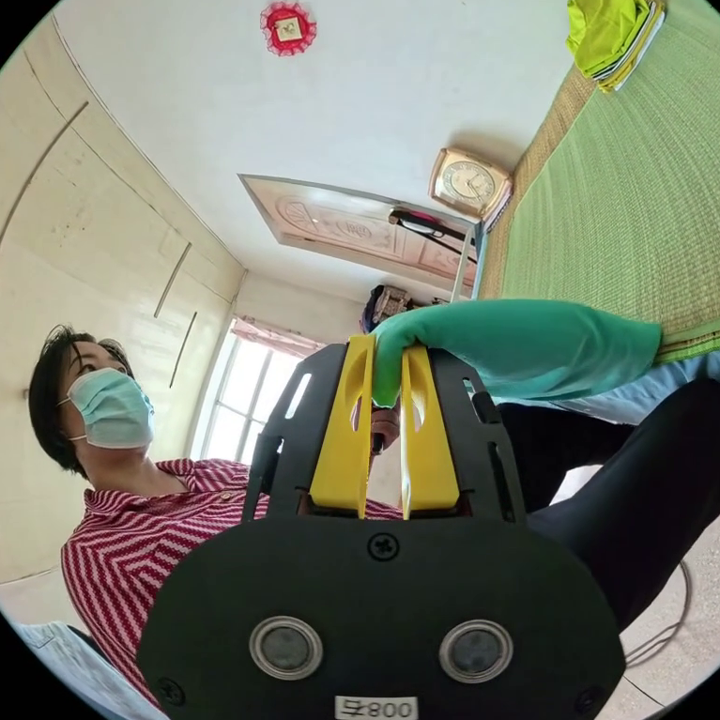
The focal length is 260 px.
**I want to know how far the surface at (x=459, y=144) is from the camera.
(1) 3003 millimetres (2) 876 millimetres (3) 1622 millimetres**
2

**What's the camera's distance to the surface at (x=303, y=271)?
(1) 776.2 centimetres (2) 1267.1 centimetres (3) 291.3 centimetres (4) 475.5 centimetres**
3

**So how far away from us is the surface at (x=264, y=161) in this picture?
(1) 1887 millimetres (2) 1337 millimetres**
2

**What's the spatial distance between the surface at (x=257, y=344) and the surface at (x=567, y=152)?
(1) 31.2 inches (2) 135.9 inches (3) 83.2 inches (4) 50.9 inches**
2

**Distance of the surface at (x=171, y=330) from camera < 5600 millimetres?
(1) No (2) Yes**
2

